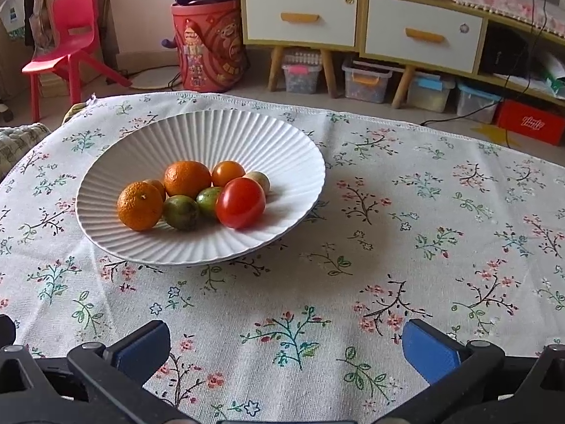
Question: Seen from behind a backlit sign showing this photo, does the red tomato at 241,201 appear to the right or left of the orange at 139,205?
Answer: Left.

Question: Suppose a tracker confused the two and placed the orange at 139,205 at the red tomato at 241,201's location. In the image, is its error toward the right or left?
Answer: Right.

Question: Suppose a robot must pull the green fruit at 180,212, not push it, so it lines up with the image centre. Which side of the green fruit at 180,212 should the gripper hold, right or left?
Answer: Right.

